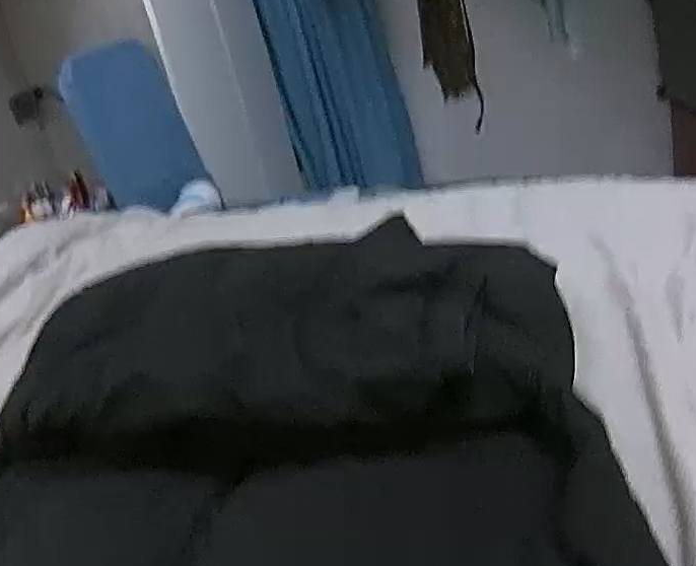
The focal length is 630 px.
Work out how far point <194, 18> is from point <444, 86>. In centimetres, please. Around 72.7 centimetres.
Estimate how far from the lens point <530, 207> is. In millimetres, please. Around 822 millimetres.
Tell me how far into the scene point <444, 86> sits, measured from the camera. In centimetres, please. Around 145.8 centimetres.
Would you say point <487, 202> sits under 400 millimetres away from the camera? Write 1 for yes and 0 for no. 0
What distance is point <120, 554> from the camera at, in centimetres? Around 35.1 centimetres.
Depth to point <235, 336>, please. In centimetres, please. Around 42.3 centimetres.
